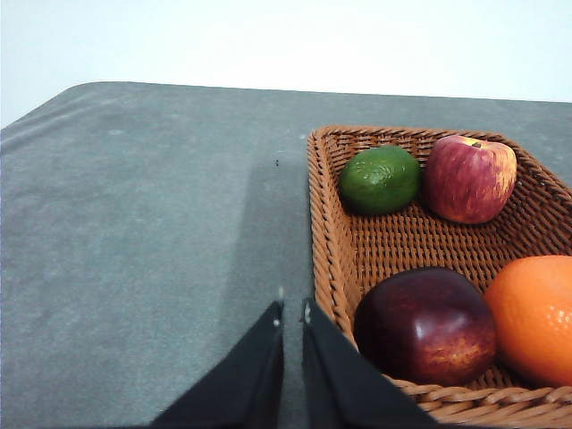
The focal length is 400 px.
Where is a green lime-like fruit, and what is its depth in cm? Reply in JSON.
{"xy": [380, 179], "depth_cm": 33.0}
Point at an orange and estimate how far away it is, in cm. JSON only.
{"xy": [536, 316], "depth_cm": 20.1}
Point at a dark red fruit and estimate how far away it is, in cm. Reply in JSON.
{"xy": [428, 324], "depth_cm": 18.8}
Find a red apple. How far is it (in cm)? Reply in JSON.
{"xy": [469, 177], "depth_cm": 31.9}
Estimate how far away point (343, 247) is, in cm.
27.5
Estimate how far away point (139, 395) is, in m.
0.224
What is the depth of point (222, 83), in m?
0.706
